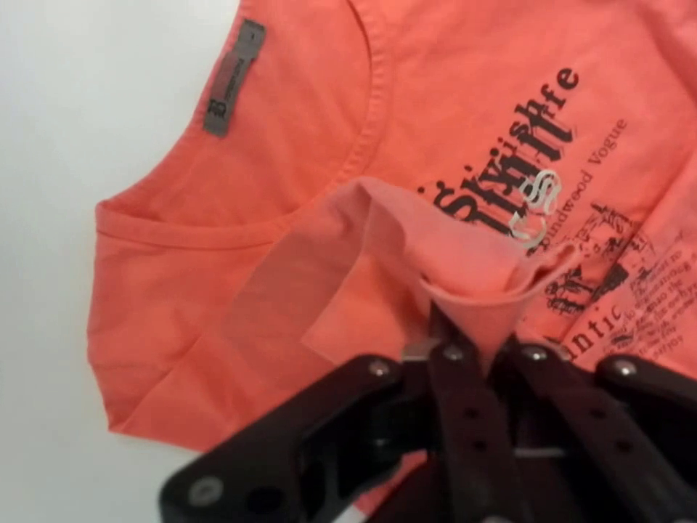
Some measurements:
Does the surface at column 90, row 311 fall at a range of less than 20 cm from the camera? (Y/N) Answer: N
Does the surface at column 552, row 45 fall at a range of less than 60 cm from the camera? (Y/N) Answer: Y
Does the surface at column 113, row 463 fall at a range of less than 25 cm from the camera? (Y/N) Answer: N
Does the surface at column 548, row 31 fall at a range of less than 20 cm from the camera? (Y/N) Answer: N
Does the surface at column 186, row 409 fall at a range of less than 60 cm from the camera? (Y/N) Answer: Y
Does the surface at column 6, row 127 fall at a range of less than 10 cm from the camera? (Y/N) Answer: N
